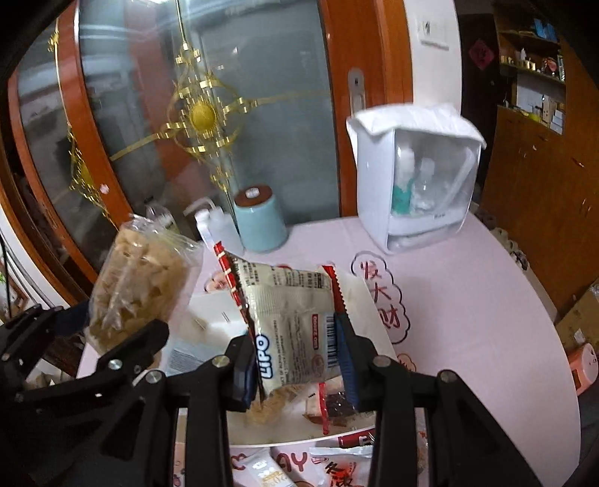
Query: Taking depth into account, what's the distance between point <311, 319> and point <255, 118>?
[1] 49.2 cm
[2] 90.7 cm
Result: 1
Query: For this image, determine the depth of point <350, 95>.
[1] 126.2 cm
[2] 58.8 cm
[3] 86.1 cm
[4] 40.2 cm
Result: 4
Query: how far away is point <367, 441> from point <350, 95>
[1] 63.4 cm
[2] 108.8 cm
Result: 1
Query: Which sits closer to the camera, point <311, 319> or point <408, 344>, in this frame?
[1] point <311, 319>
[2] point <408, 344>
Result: 1
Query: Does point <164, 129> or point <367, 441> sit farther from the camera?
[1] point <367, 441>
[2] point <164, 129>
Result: 2
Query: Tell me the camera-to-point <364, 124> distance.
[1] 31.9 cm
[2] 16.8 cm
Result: 1
